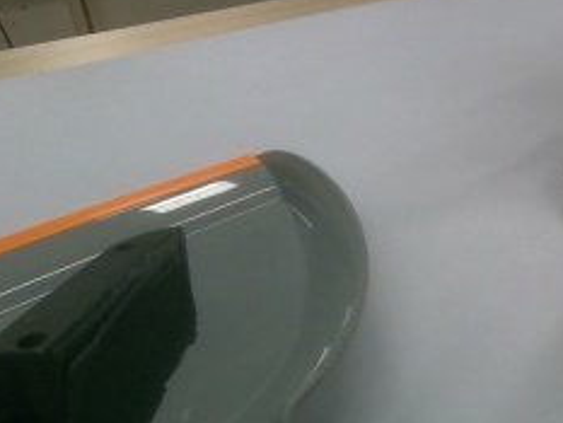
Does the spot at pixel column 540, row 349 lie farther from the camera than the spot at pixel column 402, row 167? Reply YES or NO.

NO.

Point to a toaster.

No toaster in view.

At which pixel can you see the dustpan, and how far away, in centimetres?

column 223, row 276, 21.4 cm

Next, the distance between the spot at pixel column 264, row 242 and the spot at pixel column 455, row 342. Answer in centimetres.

8.9 cm.

